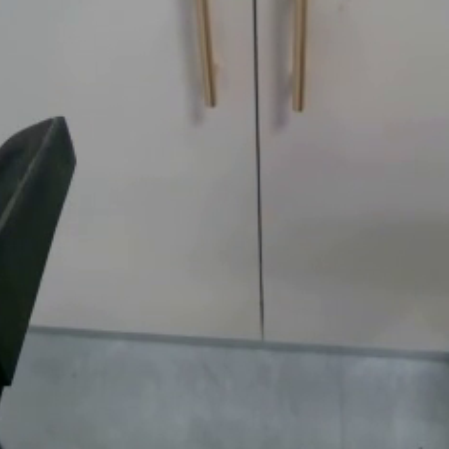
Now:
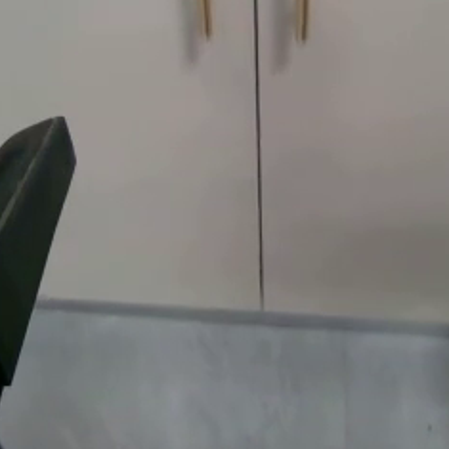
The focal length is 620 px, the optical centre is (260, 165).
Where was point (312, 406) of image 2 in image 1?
[310, 428]
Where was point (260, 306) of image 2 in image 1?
[260, 333]
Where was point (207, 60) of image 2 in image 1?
[211, 121]
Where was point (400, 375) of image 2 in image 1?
[393, 398]
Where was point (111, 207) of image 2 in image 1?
[121, 247]
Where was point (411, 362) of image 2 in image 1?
[404, 385]
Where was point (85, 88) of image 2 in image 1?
[97, 145]
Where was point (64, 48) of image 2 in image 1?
[78, 110]
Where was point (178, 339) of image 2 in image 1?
[183, 363]
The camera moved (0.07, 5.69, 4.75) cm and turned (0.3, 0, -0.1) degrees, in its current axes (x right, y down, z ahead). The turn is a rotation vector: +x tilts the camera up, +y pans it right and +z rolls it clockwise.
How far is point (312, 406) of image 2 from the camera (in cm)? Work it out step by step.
Match in image 1: (310, 428)
Lens distortion: small
Corrected for the turn = (310, 428) rotated by (-0.3, 0, 0.1) degrees = (310, 432)
Shift in y = 432 - 406 = 26 px
Pixels from centre = 432 - 165 = 267 px
Depth = (focal length * move down - pixels from centre * move ahead) / shift = (620 * 5.69 - 267 * 4.75) / 26 = (3527.8 - 1268.25) / 26 = 2259.55 / 26 = 86.9 cm
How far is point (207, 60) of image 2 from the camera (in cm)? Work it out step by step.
Match in image 1: (211, 121)
Lens distortion: small
Corrected for the turn = (211, 121) rotated by (-0.3, 0, 0.1) degrees = (211, 124)
Shift in y = 124 - 60 = 64 px
Pixels from centre = 124 - 165 = -41 px
Depth = (focal length * move down - pixels from centre * move ahead) / shift = (620 * 5.69 - (-41) * 4.75) / 64 = (3527.8 - (-194.75)) / 64 = 3722.55 / 64 = 58.2 cm
